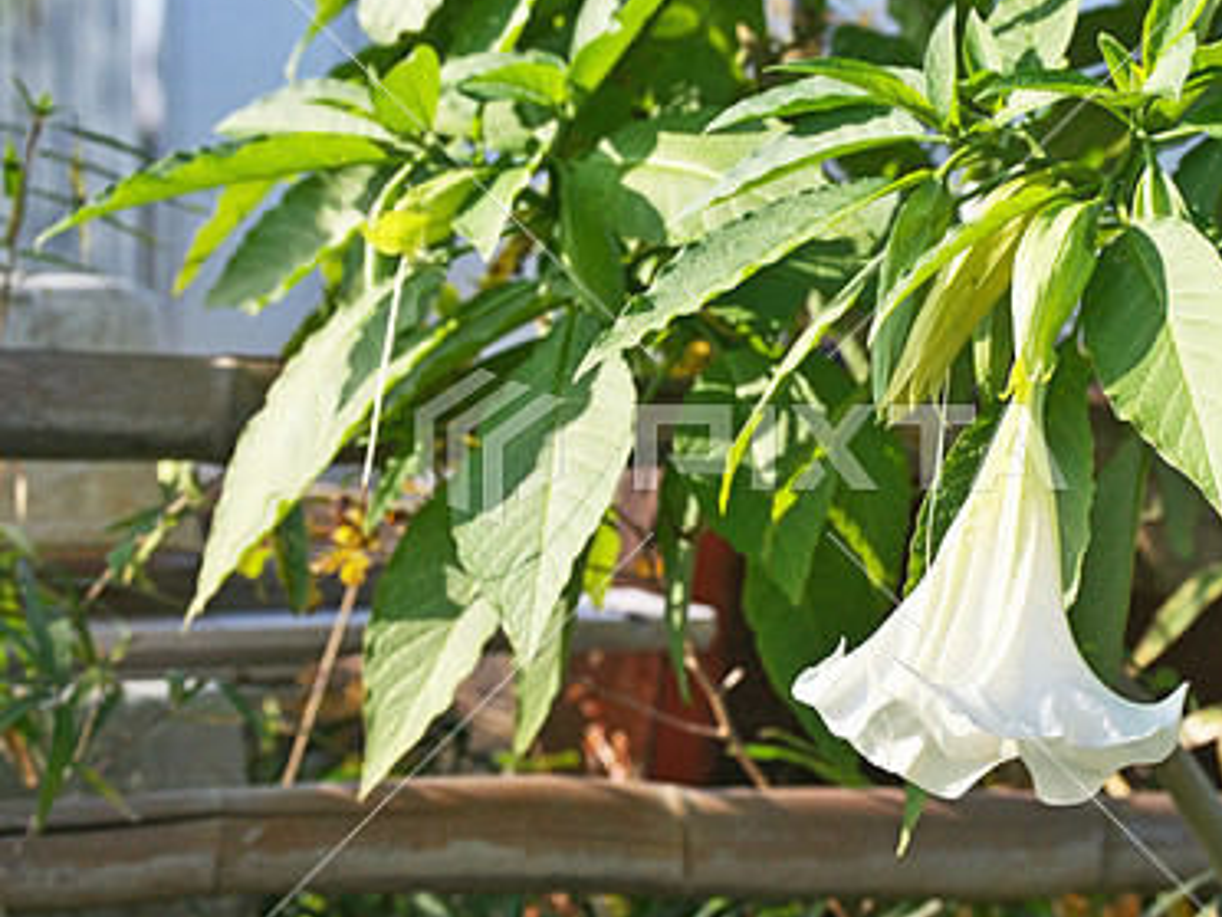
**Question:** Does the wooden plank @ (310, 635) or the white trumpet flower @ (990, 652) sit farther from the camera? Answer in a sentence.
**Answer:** Of the wooden plank @ (310, 635) and the white trumpet flower @ (990, 652), the one with the larger depth is the wooden plank.

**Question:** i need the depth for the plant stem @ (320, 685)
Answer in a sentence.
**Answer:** The plant stem @ (320, 685) sits 5.8 feet from the camera.

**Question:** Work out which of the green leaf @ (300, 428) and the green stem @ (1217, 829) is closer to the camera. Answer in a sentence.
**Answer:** Looking at the green leaf @ (300, 428) and the green stem @ (1217, 829), the camera sits closer to the green leaf.

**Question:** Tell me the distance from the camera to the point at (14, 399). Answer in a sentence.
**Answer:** Along the camera's viewing axis, the point at (14, 399) is 4.4 feet out.

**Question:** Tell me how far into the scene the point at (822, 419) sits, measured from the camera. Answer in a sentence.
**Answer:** The camera sees the point at (822, 419) at a depth of 3.9 feet.

